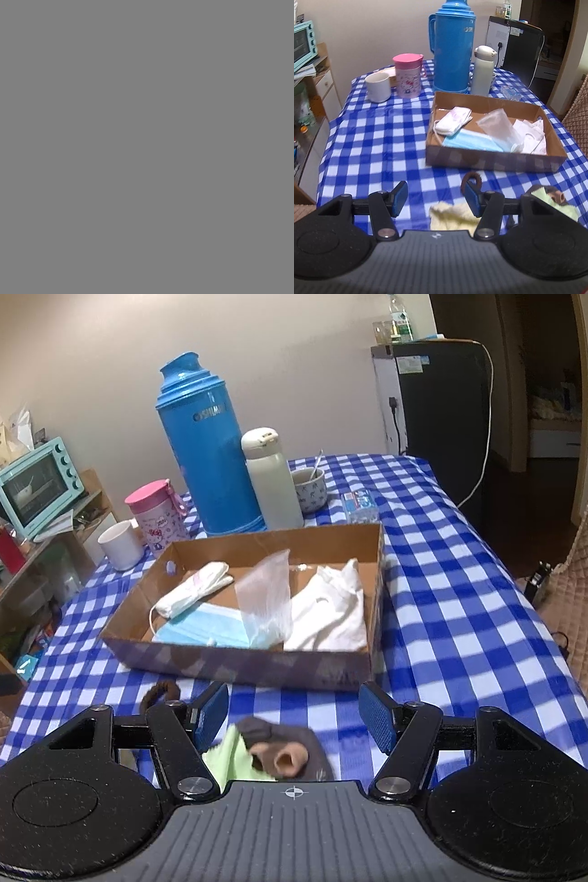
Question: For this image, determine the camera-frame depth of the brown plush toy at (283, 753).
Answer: 235 millimeters

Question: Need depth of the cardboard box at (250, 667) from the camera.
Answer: 332 millimeters

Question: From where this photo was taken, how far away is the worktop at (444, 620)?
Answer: 360 millimeters

